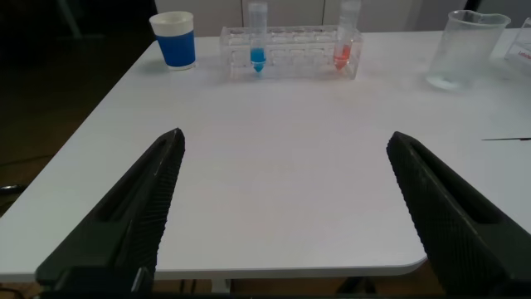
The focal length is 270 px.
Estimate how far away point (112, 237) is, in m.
0.07
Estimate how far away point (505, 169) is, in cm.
30.8
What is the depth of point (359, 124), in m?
0.38
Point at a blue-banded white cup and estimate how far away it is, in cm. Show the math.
Location: (172, 23)
Opposite edges: (158, 41), (193, 40)
Size in pixels = sqrt((193 - 158)^2 + (41 - 40)^2) = 35 px
Actual size: about 6.4 cm
Distance from the camera = focal length * actual size / size in pixels = 270 * 6.4 / 35 = 49.4 cm
